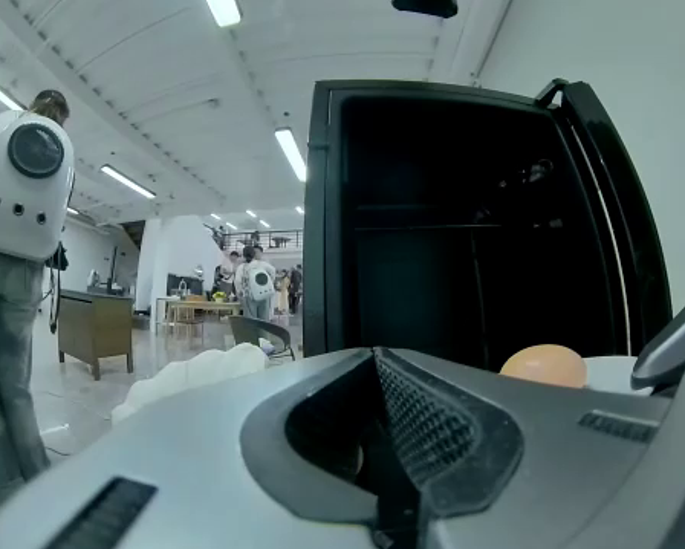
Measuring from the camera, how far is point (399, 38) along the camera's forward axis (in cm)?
153.5

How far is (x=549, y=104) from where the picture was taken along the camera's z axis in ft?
0.76

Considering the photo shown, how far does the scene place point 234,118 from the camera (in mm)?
2789

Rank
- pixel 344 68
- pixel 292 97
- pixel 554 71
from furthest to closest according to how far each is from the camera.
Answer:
pixel 292 97 → pixel 344 68 → pixel 554 71

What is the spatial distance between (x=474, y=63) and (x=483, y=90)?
237.9cm

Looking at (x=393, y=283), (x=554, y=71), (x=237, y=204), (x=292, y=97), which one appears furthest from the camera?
(x=237, y=204)

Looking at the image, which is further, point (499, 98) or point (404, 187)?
point (404, 187)

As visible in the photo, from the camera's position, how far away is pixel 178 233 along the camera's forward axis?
479.9 centimetres

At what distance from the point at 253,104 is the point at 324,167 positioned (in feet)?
10.96

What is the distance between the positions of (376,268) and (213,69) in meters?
3.05

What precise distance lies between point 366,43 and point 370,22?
263 millimetres

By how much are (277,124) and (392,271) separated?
3554 mm

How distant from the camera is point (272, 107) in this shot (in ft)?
8.67

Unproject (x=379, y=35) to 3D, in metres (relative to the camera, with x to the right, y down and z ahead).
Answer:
(0.304, -2.313, 1.517)

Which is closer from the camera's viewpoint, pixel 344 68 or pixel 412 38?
pixel 412 38

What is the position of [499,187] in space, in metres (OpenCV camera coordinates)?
(0.314, -0.168, 0.378)

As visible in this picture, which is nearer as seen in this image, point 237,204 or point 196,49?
point 196,49

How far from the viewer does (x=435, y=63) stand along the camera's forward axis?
177.3 centimetres

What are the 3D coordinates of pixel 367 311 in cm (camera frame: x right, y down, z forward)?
(5.5, 8.2, 51.4)

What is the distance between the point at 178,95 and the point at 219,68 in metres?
0.81

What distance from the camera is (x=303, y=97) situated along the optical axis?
2.46 metres

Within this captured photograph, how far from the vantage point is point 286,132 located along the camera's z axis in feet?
10.20

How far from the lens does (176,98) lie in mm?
2197
